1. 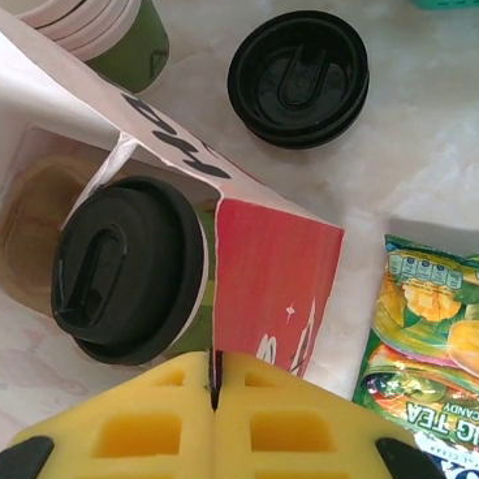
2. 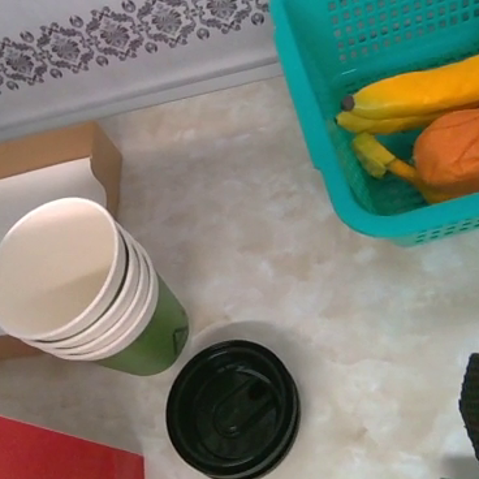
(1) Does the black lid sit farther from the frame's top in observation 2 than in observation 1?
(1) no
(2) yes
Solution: (2)
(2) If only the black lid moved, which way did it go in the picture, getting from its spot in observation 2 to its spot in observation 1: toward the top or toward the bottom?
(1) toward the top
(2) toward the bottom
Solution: (1)
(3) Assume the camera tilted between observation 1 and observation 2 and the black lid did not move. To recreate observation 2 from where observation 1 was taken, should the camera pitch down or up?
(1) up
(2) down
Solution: (1)
